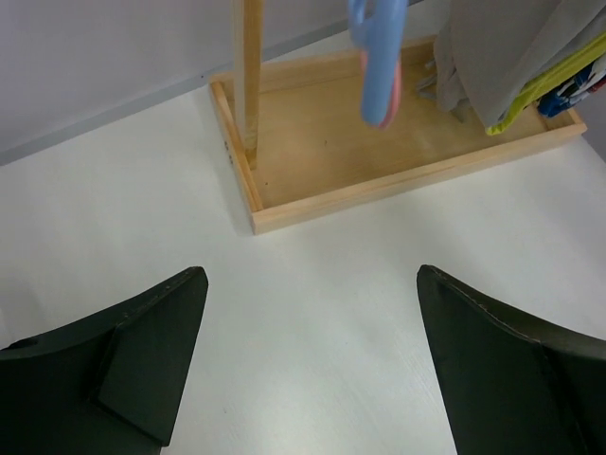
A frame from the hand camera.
From where the picture was taken, the grey garment at (493, 45) is about 36.8 centimeters away.
In the pointing direction, the distance still to close between the jaws and the yellow-green garment at (571, 65) is 28.4 centimeters.
The wooden stand at (320, 163) appears at a camera distance of 55.7 centimeters.
To line up with the wooden stand at (320, 163), the gripper must shift right.
To line up with the yellow-green garment at (571, 65), the gripper must shift right.
For alignment with the grey garment at (493, 45), the direction of travel is right.
